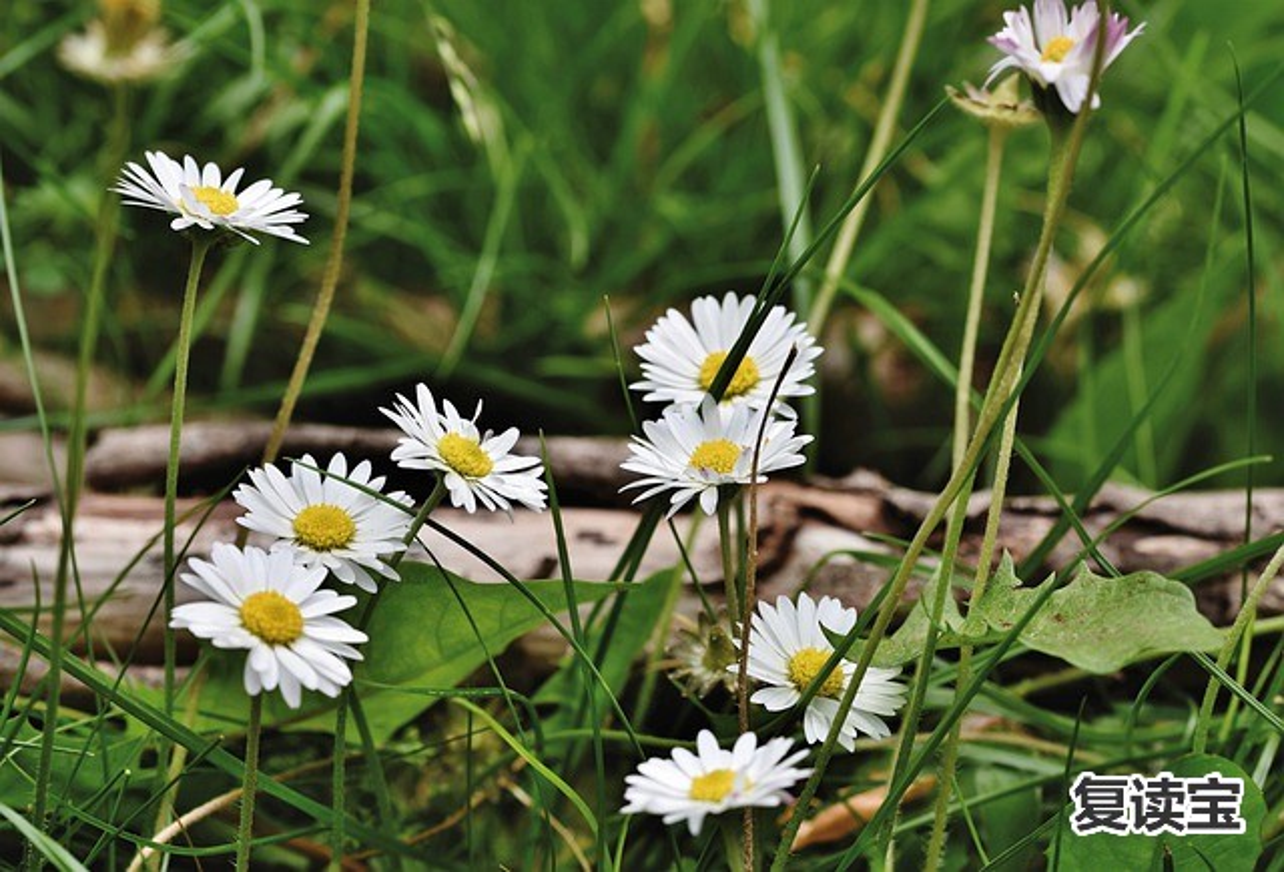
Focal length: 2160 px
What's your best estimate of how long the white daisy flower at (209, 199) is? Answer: 2.4 centimetres
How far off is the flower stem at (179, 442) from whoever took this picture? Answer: 29.1 centimetres
